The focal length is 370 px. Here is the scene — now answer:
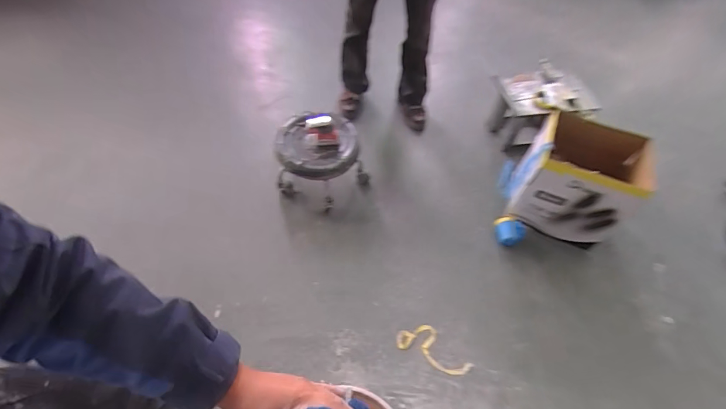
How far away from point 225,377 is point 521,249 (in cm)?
122.5

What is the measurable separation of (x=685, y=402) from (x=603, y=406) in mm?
257

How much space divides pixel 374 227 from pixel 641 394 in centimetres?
97.8

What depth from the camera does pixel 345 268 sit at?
4.283 ft

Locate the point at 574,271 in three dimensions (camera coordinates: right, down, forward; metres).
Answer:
(0.760, 0.241, 1.338)

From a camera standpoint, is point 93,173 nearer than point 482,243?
No

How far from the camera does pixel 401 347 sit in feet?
3.860

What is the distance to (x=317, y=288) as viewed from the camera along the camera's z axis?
4.193ft

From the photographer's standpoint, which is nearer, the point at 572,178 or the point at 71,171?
the point at 572,178

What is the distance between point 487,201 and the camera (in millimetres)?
1439

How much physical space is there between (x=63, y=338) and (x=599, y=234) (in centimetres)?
151.2

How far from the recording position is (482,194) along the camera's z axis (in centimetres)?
145.2

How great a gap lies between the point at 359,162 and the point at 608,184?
0.852 meters

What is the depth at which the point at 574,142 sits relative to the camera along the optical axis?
129.9 cm

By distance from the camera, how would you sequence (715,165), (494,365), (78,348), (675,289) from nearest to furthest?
1. (78,348)
2. (494,365)
3. (675,289)
4. (715,165)

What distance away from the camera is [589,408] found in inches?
43.68

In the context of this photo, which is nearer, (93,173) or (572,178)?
(572,178)

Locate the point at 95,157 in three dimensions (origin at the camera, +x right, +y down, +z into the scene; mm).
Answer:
(-1252, -218, 1743)

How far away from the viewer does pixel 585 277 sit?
1332 mm

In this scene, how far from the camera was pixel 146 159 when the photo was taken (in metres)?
1.768

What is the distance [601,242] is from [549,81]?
65.6 cm

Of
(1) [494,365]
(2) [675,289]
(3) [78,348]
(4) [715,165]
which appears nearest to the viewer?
(3) [78,348]

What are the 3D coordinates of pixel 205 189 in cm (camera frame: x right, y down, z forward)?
(-75.4, -7.1, 178.0)
